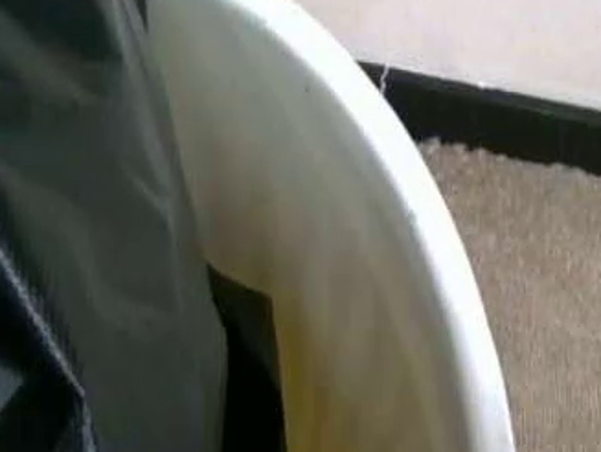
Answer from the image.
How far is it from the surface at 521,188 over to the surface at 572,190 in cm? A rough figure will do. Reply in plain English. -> About 5 cm.
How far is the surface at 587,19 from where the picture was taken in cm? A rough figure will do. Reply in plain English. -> 41 cm or so.
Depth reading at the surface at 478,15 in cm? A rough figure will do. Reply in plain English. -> The surface at 478,15 sits about 43 cm away.
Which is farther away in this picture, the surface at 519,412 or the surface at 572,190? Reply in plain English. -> That's the surface at 572,190.
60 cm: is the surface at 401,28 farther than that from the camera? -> Nope.
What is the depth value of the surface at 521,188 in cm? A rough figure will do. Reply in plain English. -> Maybe 49 cm.
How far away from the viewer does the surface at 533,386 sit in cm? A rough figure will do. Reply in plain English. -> It's 42 cm away.
